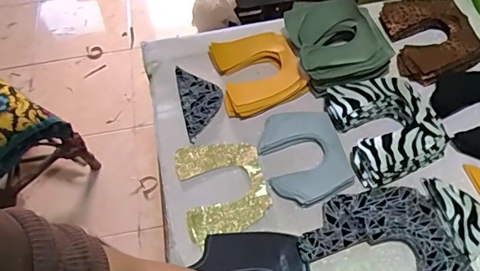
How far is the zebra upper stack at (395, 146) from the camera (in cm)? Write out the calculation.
Opposite edges: (354, 82), (400, 178)
Real span ~ 16.0 cm
Span in the image = sqrt((400 - 354)**2 + (178 - 82)**2) = 106 px
Focal length ~ 460 px
Depth = focal length * real span / span in the image = 460 * 16.0 / 106 = 69.4 cm
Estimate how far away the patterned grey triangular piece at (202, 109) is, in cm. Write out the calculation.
Opposite edges: (177, 66), (194, 143)
Real span ~ 13.1 cm
Span in the image = sqrt((194 - 177)**2 + (143 - 66)**2) = 79 px
Depth = focal length * real span / span in the image = 460 * 13.1 / 79 = 76.3 cm
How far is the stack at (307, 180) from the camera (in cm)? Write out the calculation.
Opposite edges: (279, 113), (316, 203)
Real span ~ 14.4 cm
Span in the image = sqrt((316 - 279)**2 + (203 - 113)**2) = 97 px
Depth = focal length * real span / span in the image = 460 * 14.4 / 97 = 68.3 cm
